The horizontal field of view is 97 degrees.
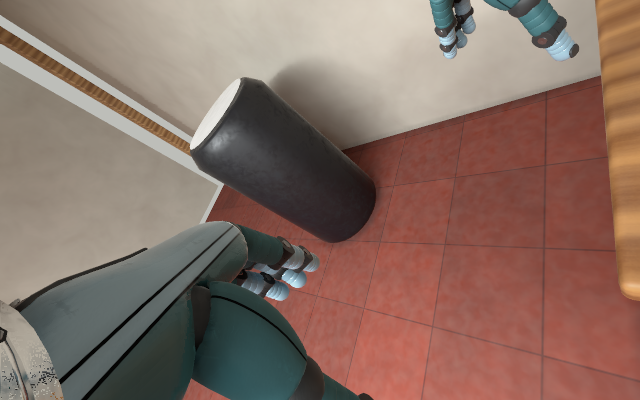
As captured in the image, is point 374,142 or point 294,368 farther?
point 374,142

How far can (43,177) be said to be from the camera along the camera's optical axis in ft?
9.253

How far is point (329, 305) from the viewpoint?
5.067ft

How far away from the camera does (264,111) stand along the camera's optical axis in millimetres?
1197

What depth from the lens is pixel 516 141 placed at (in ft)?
4.109

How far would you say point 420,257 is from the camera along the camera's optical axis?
130.5cm

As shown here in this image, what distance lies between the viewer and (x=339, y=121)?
1909 millimetres

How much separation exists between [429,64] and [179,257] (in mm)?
1518

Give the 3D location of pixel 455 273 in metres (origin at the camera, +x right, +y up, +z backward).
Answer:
(0.558, -0.303, -1.162)

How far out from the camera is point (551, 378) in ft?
2.718

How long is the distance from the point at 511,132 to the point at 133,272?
1.564m

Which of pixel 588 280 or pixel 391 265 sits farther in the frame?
pixel 391 265

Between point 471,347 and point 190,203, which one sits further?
point 190,203

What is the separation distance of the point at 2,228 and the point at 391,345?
11.658 ft

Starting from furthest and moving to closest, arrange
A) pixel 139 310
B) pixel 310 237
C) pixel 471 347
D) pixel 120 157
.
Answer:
pixel 120 157
pixel 310 237
pixel 471 347
pixel 139 310

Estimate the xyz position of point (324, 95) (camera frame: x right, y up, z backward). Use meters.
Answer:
(0.028, 0.641, -1.731)

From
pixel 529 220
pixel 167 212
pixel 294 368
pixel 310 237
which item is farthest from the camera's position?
pixel 167 212

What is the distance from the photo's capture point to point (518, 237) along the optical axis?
3.494ft

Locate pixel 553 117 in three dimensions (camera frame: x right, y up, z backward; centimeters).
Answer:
(98.4, 34.8, -119.0)

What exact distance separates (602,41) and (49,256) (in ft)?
13.048

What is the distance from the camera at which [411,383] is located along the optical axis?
1079mm

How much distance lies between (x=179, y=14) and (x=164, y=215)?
2.606 m

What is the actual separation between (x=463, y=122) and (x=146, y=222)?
3.475 meters
